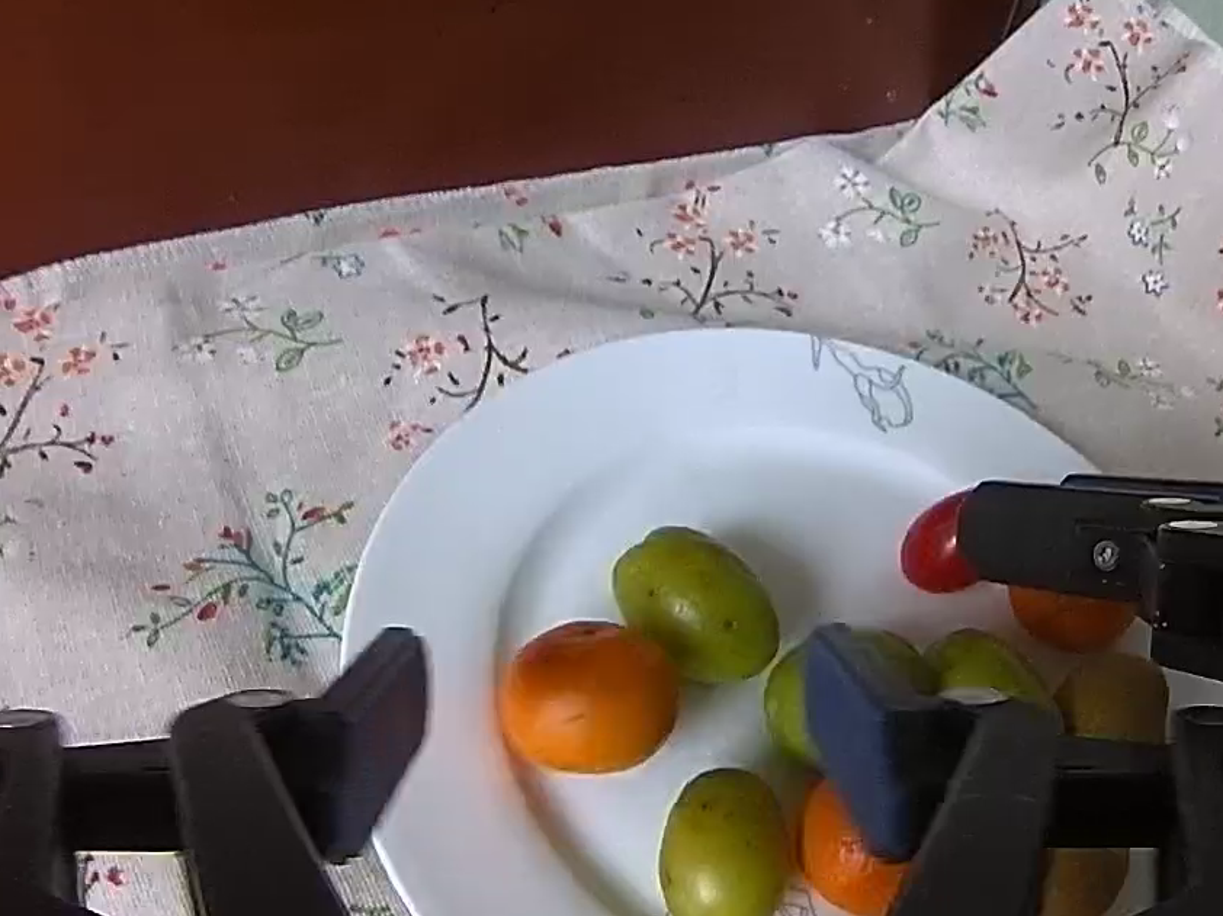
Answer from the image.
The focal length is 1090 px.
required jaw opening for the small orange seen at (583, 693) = 3.3 centimeters.
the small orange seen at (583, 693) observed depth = 18.9 centimeters.
